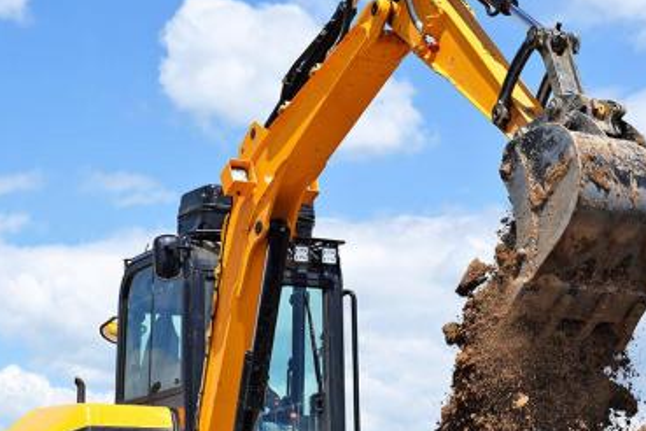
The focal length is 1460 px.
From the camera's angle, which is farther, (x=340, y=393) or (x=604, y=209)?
(x=340, y=393)

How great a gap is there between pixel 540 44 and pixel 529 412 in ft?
7.19

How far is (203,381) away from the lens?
10341 mm

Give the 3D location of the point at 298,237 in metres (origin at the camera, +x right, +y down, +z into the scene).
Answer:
(-0.18, 0.16, 10.98)

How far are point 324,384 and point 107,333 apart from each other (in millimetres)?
2065

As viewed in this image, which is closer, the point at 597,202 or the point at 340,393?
the point at 597,202

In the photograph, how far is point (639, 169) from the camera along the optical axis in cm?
818

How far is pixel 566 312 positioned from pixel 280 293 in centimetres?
254

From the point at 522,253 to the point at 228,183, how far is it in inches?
118

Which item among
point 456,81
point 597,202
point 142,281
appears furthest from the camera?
point 142,281

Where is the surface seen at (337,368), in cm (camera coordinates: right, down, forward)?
(10, 112, 1066)

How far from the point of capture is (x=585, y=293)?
836 cm

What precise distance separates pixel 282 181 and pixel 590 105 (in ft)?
8.63

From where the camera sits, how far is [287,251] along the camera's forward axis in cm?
1037

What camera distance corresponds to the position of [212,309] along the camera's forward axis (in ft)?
34.4

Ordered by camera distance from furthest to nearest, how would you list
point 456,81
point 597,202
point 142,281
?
point 142,281
point 456,81
point 597,202

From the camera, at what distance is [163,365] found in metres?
10.9

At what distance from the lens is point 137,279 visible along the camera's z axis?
11.1 m

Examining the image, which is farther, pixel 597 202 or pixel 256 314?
pixel 256 314

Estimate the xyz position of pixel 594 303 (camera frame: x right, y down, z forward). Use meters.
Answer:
(1.55, 0.51, 8.45)

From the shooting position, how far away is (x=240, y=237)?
1046 cm

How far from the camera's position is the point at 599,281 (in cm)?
833

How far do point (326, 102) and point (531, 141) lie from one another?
2127mm
